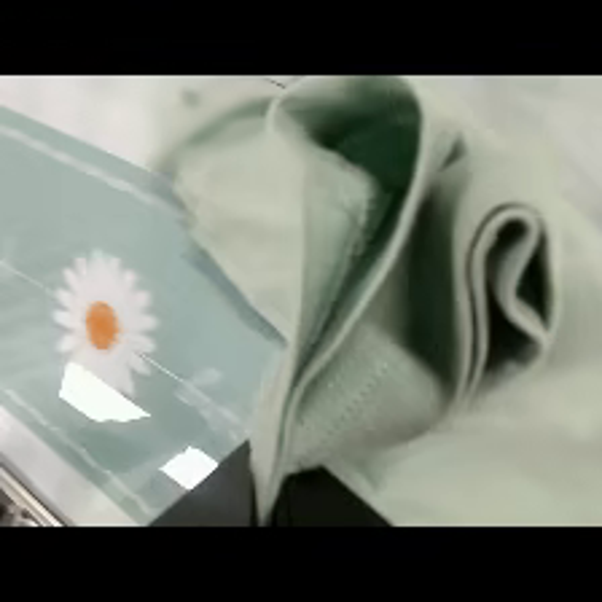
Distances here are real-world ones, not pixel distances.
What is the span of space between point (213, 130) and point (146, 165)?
0.075 m

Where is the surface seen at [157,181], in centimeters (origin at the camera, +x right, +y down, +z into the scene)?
(-8.3, -12.1, 48.8)

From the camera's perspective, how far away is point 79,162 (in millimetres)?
538

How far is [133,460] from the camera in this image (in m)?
0.532

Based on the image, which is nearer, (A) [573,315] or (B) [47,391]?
(A) [573,315]

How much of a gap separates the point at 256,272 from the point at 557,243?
193 millimetres

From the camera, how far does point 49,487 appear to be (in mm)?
605

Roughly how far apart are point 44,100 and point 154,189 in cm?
16.2

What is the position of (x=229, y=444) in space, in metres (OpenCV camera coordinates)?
(-0.024, 0.084, 0.468)

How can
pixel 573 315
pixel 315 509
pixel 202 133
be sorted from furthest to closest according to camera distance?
pixel 202 133
pixel 573 315
pixel 315 509

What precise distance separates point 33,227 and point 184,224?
0.617 ft

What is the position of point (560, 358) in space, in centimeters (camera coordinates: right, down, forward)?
(16.0, 1.3, 33.0)

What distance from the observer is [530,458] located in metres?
0.337

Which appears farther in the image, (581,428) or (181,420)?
(181,420)

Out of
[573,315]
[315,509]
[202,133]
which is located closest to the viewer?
[315,509]

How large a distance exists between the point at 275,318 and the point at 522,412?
17.2 centimetres

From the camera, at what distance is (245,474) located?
0.531ft

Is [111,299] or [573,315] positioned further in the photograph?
[111,299]

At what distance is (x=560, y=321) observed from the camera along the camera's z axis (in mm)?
327

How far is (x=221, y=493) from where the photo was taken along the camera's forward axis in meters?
0.148

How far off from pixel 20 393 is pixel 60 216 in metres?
0.186

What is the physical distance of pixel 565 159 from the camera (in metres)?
0.322

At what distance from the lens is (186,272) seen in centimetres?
47.8
